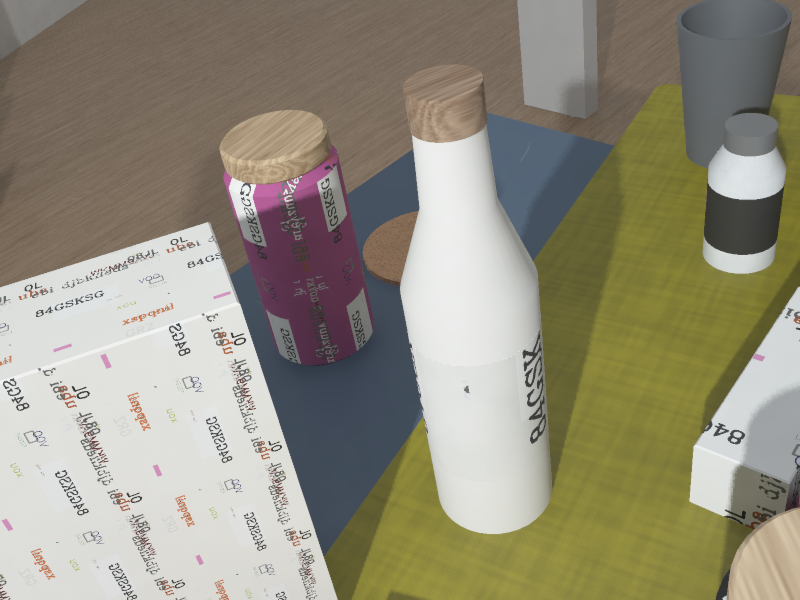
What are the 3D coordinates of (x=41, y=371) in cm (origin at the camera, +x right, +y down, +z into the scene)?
(-11.8, 2.4, 29.8)

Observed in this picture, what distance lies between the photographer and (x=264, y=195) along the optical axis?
1.610ft

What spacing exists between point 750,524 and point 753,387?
6.6cm

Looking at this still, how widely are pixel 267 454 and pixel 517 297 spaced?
119 millimetres

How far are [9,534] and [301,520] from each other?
11.3 cm

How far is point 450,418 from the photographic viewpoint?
40.9 centimetres

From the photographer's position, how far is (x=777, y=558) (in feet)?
0.946

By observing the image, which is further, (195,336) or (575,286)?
(575,286)

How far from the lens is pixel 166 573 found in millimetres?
370

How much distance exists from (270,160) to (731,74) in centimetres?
34.0

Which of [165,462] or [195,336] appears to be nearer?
[195,336]

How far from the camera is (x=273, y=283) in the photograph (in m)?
0.531

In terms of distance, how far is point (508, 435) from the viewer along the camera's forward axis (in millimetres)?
412

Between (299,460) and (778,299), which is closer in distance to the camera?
(299,460)

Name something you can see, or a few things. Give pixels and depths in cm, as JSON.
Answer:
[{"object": "jar", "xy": [298, 235], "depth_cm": 50.7}]

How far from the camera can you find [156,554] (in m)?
0.362

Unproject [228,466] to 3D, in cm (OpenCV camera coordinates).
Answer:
(-6.6, 6.4, 35.0)

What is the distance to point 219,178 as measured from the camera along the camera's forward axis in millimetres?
2335
